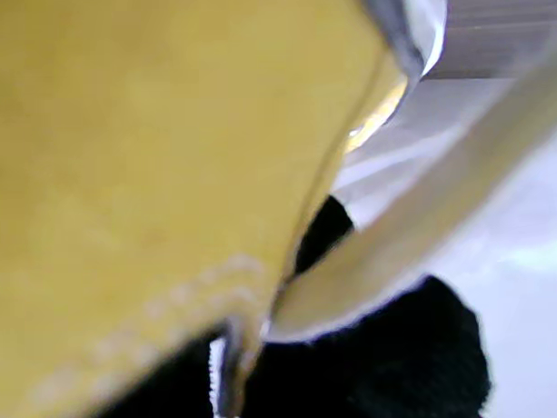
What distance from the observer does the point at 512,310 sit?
0.417 metres

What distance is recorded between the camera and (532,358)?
413mm

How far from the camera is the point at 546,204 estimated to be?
1.337 ft

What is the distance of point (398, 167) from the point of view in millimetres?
442
